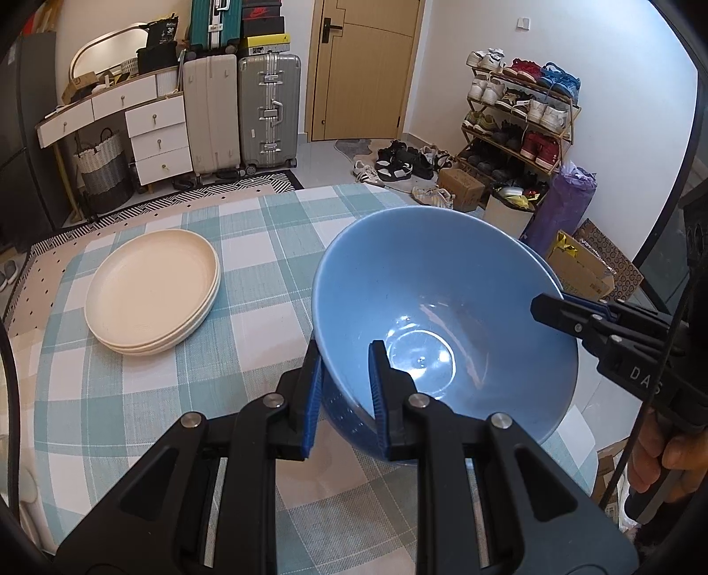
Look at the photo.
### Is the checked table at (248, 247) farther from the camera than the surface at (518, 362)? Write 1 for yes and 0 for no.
1

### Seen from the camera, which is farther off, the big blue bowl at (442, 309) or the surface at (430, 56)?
the surface at (430, 56)

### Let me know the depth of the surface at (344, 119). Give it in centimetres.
roughly 270.7 cm

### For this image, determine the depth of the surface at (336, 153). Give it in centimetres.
roughly 247.3 cm

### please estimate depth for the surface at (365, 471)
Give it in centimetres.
roughly 25.3 cm

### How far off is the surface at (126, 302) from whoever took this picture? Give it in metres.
roughly 0.358 m

